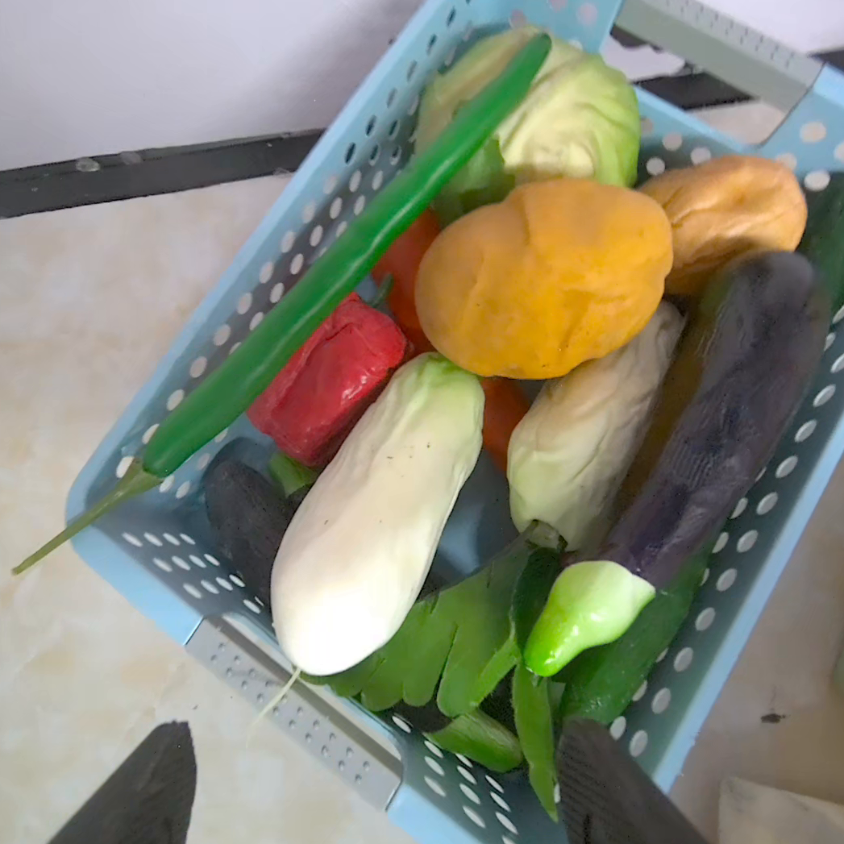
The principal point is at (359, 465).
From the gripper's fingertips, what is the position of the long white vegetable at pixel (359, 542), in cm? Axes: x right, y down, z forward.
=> (-0.3, -2.1, 8.6)
